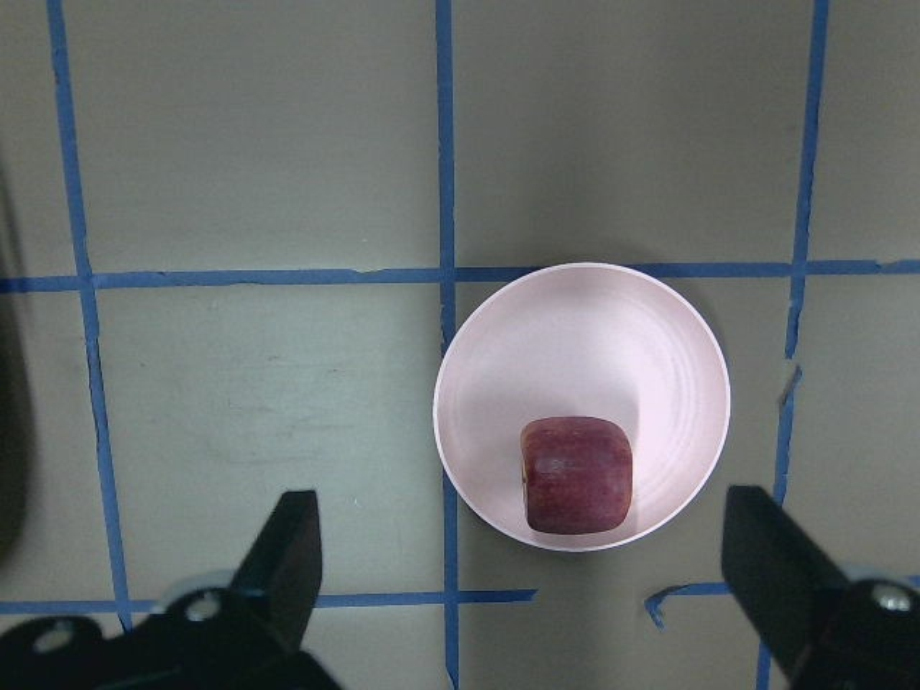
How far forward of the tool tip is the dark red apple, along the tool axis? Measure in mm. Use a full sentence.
In the pointing direction, the distance still to close between the jaws and the dark red apple is 230 mm.
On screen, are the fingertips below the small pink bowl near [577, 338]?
Yes.
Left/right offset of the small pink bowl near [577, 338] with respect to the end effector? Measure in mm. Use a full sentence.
I need to move sideways to line up with the small pink bowl, and the move is 54 mm to the right.
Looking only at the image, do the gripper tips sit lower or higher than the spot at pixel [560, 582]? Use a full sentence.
In the image, the gripper tips appear higher than the spot at pixel [560, 582].
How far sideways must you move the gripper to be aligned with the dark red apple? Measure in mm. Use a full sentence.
The lateral move that lines the hand up with the dark red apple is 46 mm to the right.
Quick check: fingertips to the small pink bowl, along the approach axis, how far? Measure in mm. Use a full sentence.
Projected onto the approach axis, the distance from the fingertips to the small pink bowl comes to 304 mm.
